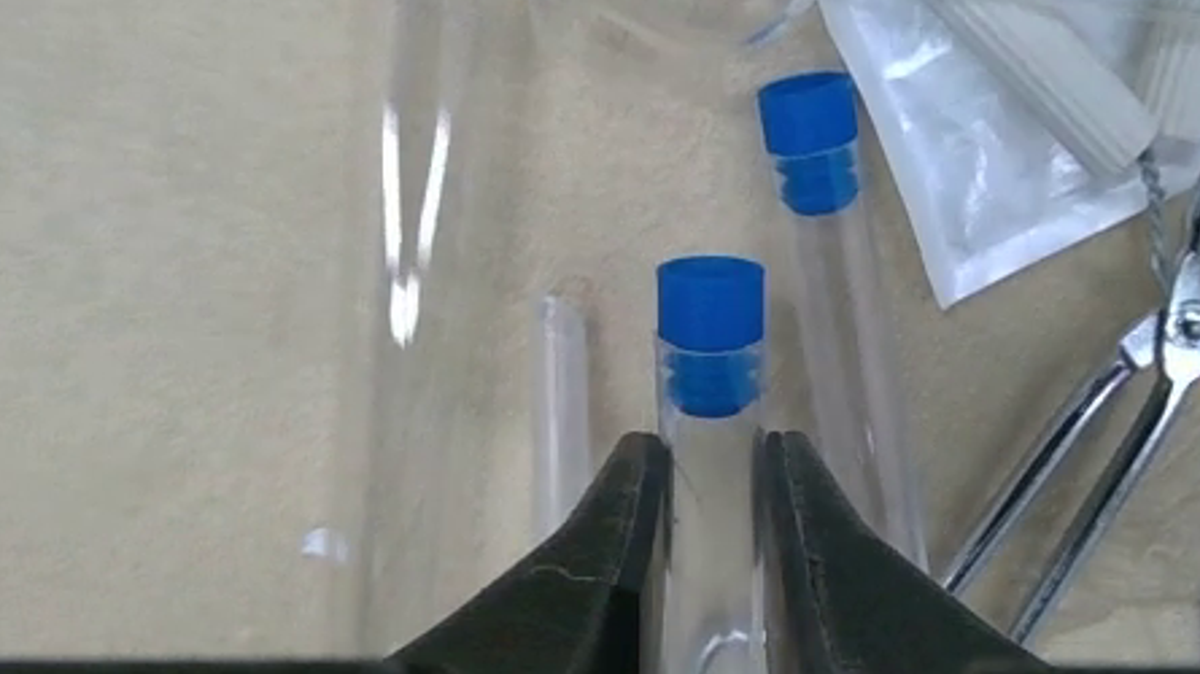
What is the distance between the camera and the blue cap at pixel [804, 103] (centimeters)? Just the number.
15.4
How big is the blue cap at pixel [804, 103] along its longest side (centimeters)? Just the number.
1.9
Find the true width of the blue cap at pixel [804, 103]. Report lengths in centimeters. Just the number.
1.1
